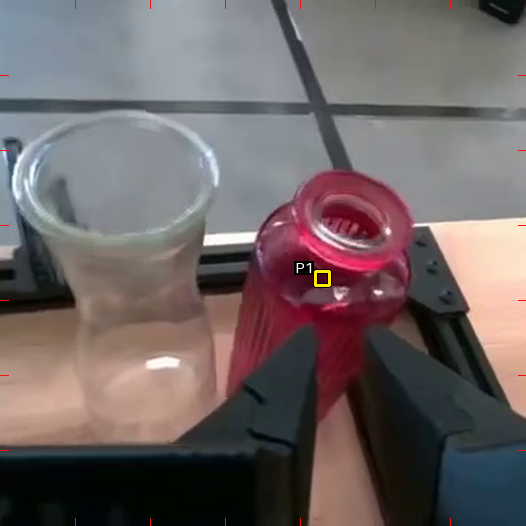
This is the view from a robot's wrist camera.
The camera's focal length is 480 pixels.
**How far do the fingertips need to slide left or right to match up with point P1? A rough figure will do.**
Best guess: 3 millimeters left.

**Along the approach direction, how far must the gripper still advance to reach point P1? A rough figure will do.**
28 millimeters ahead.

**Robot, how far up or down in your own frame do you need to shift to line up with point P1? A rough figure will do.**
5 millimeters up in the tool frame.

